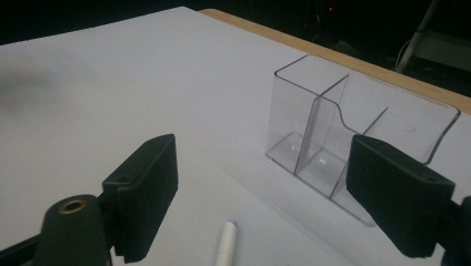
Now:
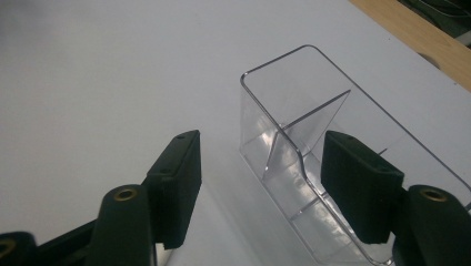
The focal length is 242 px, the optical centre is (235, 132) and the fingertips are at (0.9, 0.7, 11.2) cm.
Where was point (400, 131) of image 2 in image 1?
[397, 88]
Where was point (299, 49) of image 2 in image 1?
[305, 56]
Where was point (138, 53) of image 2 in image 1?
[151, 101]
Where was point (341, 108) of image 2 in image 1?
[346, 85]
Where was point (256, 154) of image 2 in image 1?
[284, 154]
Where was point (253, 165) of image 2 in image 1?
[283, 164]
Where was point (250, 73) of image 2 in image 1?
[280, 70]
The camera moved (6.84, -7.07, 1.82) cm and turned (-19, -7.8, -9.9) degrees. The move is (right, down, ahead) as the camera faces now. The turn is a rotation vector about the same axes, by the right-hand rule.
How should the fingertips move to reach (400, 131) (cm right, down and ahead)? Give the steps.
Match in image 1: (397, 88)
Lens distortion: small
With the camera's turn undone = (397, 88) rotated by (19, 7.8, 9.9) degrees = (487, 26)
Parallax in y = 26 - 131 = -105 px
Pixels from centre = 26 - 132 = -106 px
Depth = (focal length · move down - pixels from centre · move ahead) / parallax = (242 · (-7.07) - (-106) · 1.82) / (-105) = (-1710.94 - (-192.92)) / (-105) = -1518.02 / (-105) = 14.5 cm
Right of the camera = (x - centre x) · depth / focal length = (400 - 235) · 14.5 / 242 = 9.9 cm
Down from the camera = (y - centre y) · depth / focal length = (131 - 132) · 14.5 / 242 = -0.1 cm
Offset = (right, down, depth) - fingertips = (9.9, -0.1, 14.5) - (0.9, 0.7, 11.2) = (9.0, -0.8, 3.3) cm
If I closed now, would that point be between the fingertips? no
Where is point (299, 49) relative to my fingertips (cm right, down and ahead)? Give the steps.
Match in image 1: (305, 56)
Lens distortion: small
With the camera's turn undone = (305, 56) rotated by (19, 7.8, 9.9) degrees = (383, -34)
Parallax in x = 383 - 299 = 84 px
Pixels from centre = 383 - 235 = 148 px
Depth = (focal length · move right - pixels from centre · move ahead) / parallax = (242 · 6.84 - 148 · 1.82) / 84 = (1655.28 - 269.36) / 84 = 1385.92 / 84 = 16.5 cm
Right of the camera = (x - centre x) · depth / focal length = (299 - 235) · 16.5 / 242 = 4.4 cm
Down from the camera = (y - centre y) · depth / focal length = (49 - 132) · 16.5 / 242 = -5.7 cm
Offset = (right, down, depth) - fingertips = (4.4, -5.7, 16.5) - (0.9, 0.7, 11.2) = (3.5, -6.4, 5.3) cm
If I closed now, would that point be between the fingertips? no
